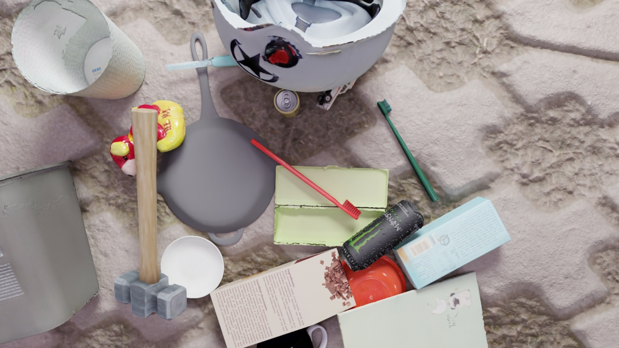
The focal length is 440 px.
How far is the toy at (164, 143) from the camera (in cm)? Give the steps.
Endpoints: (111, 156), (182, 109)
True size ≈ 13.7 cm
Size in pixels = √((182 − 111)² + (156 − 109)²) = 85 px
Distance = focal length × true size ÷ size in pixels = 440 × 13.7 ÷ 85 = 70.9 cm
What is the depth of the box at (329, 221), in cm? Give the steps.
Endpoints: (275, 205), (387, 205)
True size ≈ 18.6 cm
Size in pixels = 387 − 275 = 112 px
Distance = focal length × true size ÷ size in pixels = 440 × 18.6 ÷ 112 = 73.1 cm
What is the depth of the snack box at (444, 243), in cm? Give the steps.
Endpoints: (401, 268), (499, 215)
True size ≈ 18.0 cm
Size in pixels = √((499 − 401)² + (268 − 215)²) = 111 px
Distance = focal length × true size ÷ size in pixels = 440 × 18.0 ÷ 111 = 71.4 cm
